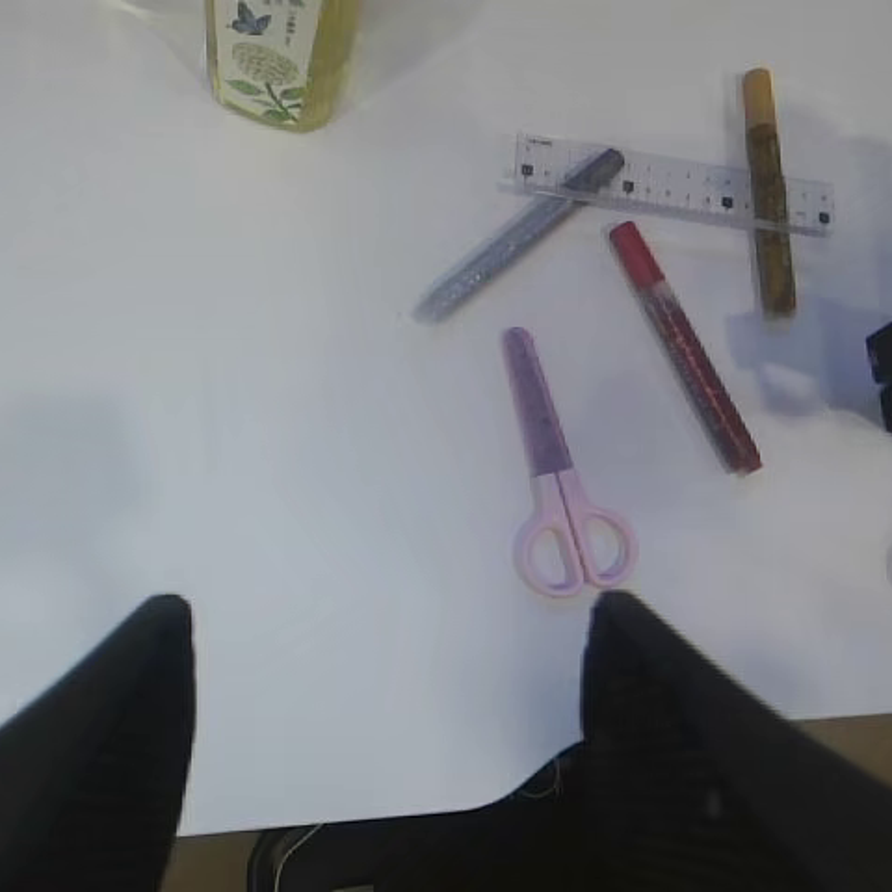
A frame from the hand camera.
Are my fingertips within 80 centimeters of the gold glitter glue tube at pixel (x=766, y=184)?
yes
